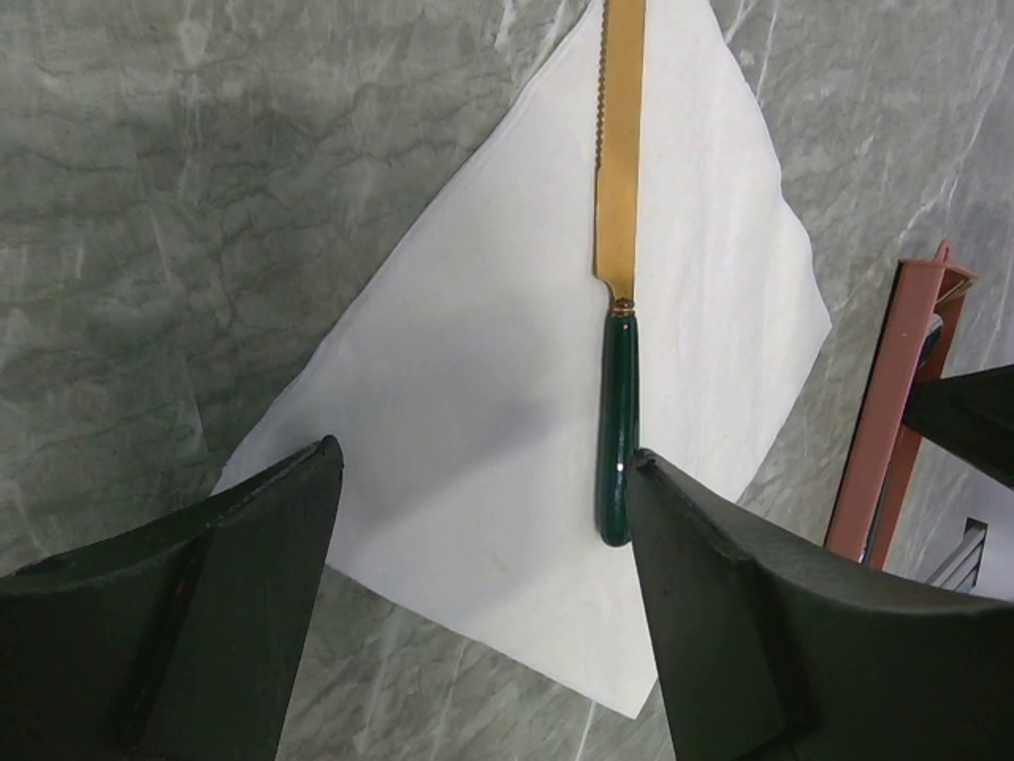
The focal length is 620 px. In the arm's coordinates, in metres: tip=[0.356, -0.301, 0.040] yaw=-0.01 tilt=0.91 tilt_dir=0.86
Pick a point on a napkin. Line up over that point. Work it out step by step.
Napkin: at (452, 381)
Spot straight below the gripper: (424, 432)
Error right in the picture ~ 0.009 m
Error up in the picture ~ 0.013 m
Picture right, in the arm's axes = (cos(yaw), sin(yaw)) = (cos(-0.01), sin(-0.01)) = (1.000, -0.010)
Picture up, in the arm's axes = (-sin(yaw), cos(yaw)) = (0.010, 1.000)
Move = error right * picture right + error up * picture up = 0.009 * (1.000, -0.010) + 0.013 * (0.010, 1.000) = (0.009, 0.013) m
Target = tip + move = (0.356, -0.301) + (0.009, 0.013) = (0.365, -0.288) m
Length of the move = sqrt(0.009**2 + 0.013**2) = 0.016 m
Lined up before the move (within 0.02 m)? 0.016 < 0.02, so yes
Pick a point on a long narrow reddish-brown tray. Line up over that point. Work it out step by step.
Long narrow reddish-brown tray: at (930, 286)
Spot straight below the gripper: (424, 432)
Error right in the picture ~ 0.296 m
Error up in the picture ~ 0.029 m
Picture right, in the arm's axes = (cos(yaw), sin(yaw)) = (cos(-0.01), sin(-0.01)) = (1.000, -0.010)
Picture up, in the arm's axes = (-sin(yaw), cos(yaw)) = (0.010, 1.000)
Move = error right * picture right + error up * picture up = 0.296 * (1.000, -0.010) + 0.029 * (0.010, 1.000) = (0.296, 0.026) m
Target = tip + move = (0.356, -0.301) + (0.296, 0.026) = (0.652, -0.275) m
Length of the move = sqrt(0.296**2 + 0.026**2) = 0.297 m
Lined up before the move (within 0.02 m)? 0.297 >= 0.02, so no
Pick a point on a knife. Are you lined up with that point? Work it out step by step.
Knife: at (621, 70)
Spot straight below the gripper: (424, 432)
Error right in the picture ~ 0.063 m
Error up in the picture ~ 0.099 m
Picture right, in the arm's axes = (cos(yaw), sin(yaw)) = (cos(-0.01), sin(-0.01)) = (1.000, -0.010)
Picture up, in the arm's axes = (-sin(yaw), cos(yaw)) = (0.010, 1.000)
Move = error right * picture right + error up * picture up = 0.063 * (1.000, -0.010) + 0.099 * (0.010, 1.000) = (0.064, 0.098) m
Target = tip + move = (0.356, -0.301) + (0.064, 0.098) = (0.420, -0.203) m
Length of the move = sqrt(0.064**2 + 0.098**2) = 0.117 m
Lined up (within 0.02 m)? 0.117 >= 0.02, so no
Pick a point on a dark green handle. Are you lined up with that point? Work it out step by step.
Dark green handle: at (618, 424)
Spot straight below the gripper: (424, 432)
Error right in the picture ~ 0.069 m
Error up in the picture ~ -0.008 m
Picture right, in the arm's axes = (cos(yaw), sin(yaw)) = (cos(-0.01), sin(-0.01)) = (1.000, -0.010)
Picture up, in the arm's axes = (-sin(yaw), cos(yaw)) = (0.010, 1.000)
Move = error right * picture right + error up * picture up = 0.069 * (1.000, -0.010) + (-0.008) * (0.010, 1.000) = (0.069, -0.009) m
Target = tip + move = (0.356, -0.301) + (0.069, -0.009) = (0.425, -0.310) m
Length of the move = sqrt(0.069**2 + (-0.009)**2) = 0.070 m
Lined up (within 0.02 m)? 0.070 >= 0.02, so no
